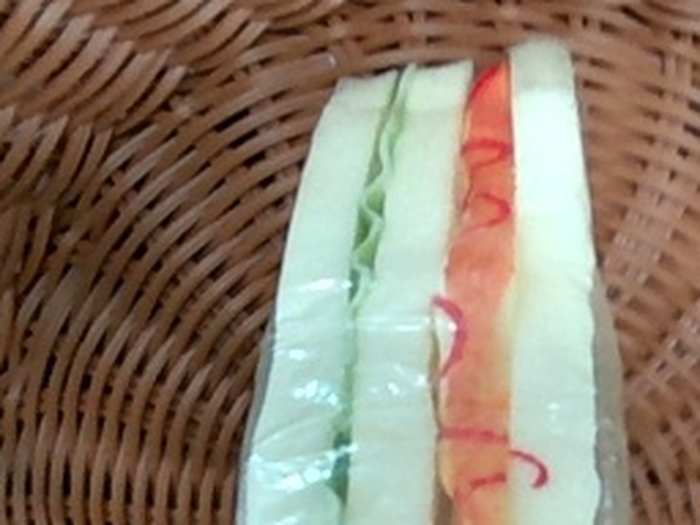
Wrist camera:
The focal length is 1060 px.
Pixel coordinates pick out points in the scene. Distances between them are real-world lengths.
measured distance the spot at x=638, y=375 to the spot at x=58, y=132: 12.4 cm.
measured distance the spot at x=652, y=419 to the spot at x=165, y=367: 10.5 cm.
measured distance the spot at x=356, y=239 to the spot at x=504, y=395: 3.9 cm.
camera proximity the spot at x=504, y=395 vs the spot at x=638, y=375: The spot at x=504, y=395.
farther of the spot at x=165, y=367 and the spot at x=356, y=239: The spot at x=165, y=367.
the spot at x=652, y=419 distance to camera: 21.7 cm.
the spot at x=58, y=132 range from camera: 21.8 cm.
